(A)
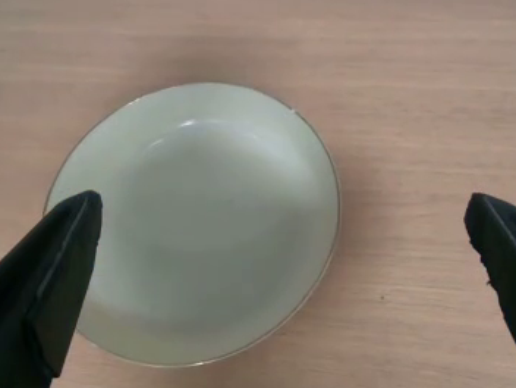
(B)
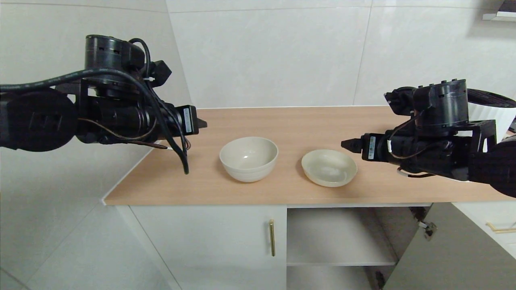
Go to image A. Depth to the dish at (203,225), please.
26.7 centimetres.
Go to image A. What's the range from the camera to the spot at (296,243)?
25.1 centimetres.
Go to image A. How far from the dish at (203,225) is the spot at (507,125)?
17.8 centimetres.
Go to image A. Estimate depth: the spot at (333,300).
24.5 centimetres.
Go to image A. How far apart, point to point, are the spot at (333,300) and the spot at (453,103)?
13.4 centimetres.
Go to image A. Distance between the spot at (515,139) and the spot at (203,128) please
17.5 centimetres.
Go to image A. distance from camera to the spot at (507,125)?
26.8 centimetres.
